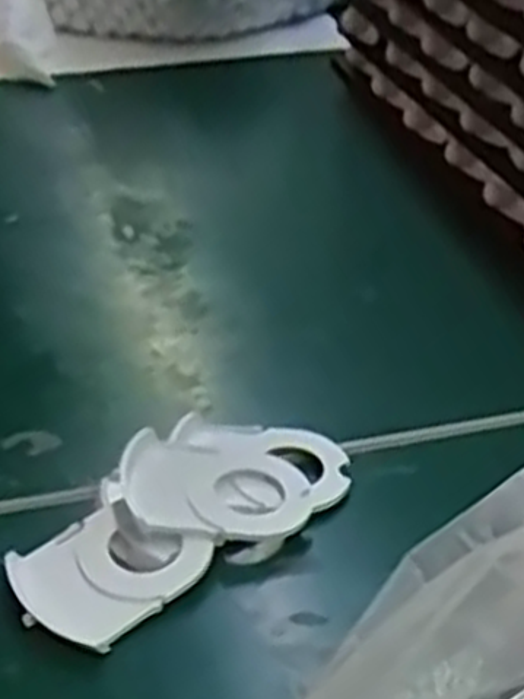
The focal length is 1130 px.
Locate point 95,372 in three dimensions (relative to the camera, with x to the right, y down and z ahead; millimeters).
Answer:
(-82, 12, 566)

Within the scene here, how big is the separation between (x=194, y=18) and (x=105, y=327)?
0.40 m

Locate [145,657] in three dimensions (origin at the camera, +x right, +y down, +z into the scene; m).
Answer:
(-0.044, 0.115, 0.413)

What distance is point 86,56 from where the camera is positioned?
91.1cm

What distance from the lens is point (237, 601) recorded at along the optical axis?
0.44 meters

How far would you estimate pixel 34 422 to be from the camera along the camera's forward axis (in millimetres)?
531

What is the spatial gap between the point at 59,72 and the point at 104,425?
42.5 centimetres

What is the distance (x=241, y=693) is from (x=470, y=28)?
462 millimetres

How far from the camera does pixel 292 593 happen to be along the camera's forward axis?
44.7cm

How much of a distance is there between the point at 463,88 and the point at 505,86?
0.06m

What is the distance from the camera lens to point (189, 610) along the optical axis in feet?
1.42

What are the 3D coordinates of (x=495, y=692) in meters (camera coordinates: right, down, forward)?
(0.079, 0.115, 0.369)

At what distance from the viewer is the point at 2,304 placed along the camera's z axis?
0.62 meters

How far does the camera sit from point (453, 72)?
2.428 feet

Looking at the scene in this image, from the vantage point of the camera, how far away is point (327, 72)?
3.014ft

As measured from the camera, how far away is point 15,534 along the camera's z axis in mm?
465

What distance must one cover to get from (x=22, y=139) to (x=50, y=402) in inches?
12.01

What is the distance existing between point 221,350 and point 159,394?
58mm
